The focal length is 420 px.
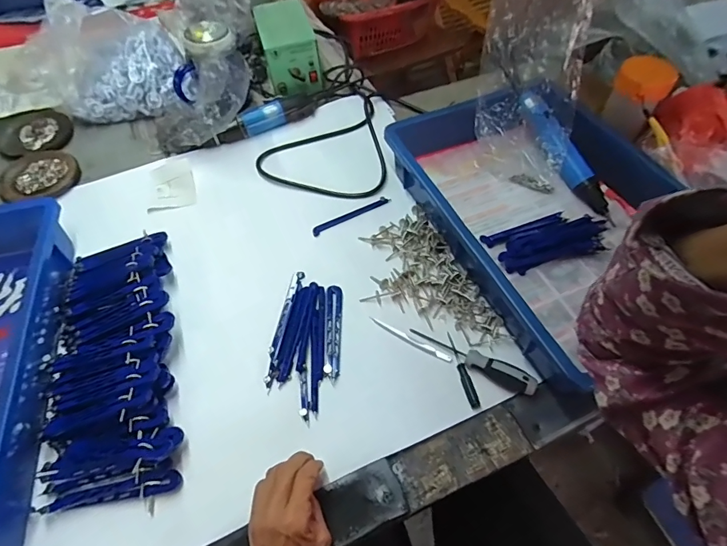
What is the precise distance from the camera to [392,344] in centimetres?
51.0

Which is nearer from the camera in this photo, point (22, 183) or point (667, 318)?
point (667, 318)

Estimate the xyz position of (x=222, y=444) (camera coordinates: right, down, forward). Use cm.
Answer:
(-14.8, 18.1, 44.5)

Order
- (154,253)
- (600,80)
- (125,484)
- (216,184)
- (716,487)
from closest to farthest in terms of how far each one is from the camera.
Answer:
(716,487), (125,484), (154,253), (216,184), (600,80)

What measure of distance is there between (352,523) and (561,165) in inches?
21.25

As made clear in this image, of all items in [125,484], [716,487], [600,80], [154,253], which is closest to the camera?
[716,487]

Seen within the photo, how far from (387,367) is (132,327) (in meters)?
0.298

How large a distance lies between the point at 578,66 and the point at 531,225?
0.219 metres

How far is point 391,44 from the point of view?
116.1cm

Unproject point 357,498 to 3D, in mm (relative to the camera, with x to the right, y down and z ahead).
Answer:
(-6, 216, 405)

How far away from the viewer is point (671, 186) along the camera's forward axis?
0.549 metres

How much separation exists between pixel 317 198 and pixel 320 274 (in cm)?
15.1

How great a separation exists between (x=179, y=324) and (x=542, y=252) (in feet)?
1.536

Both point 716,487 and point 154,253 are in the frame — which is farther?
point 154,253

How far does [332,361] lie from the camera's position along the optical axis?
495 millimetres

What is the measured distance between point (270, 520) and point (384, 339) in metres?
0.232

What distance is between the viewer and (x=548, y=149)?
62.4 cm

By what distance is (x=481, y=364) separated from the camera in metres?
0.473

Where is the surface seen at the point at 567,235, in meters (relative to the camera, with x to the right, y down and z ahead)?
(0.261, -0.048, 0.541)

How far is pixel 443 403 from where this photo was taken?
47.6 cm

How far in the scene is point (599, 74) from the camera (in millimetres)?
764

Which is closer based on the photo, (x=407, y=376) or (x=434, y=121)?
(x=407, y=376)

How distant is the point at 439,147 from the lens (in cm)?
70.6
